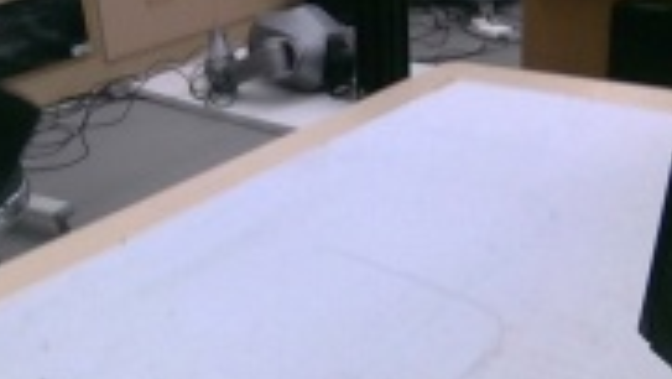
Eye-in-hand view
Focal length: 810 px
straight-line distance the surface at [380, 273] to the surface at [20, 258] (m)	0.25
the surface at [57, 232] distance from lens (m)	1.87
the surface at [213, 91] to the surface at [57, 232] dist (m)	0.97
